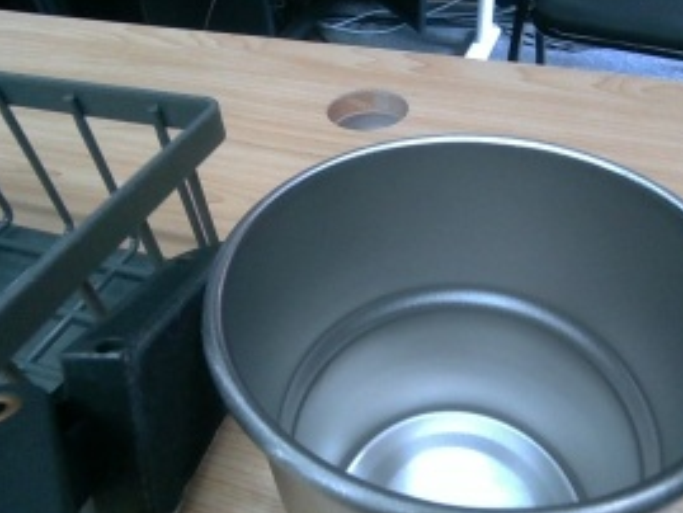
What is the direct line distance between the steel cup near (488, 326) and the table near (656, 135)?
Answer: about 23.3 cm
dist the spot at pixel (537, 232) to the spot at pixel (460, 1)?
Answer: about 204.8 cm
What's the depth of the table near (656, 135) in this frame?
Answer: about 28.7 cm
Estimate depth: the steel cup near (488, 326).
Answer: about 12.2 cm
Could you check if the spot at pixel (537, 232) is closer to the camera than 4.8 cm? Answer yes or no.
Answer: no
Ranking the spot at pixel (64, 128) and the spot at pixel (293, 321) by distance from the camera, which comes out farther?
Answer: the spot at pixel (64, 128)
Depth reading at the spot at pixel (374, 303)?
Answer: about 11.9 cm
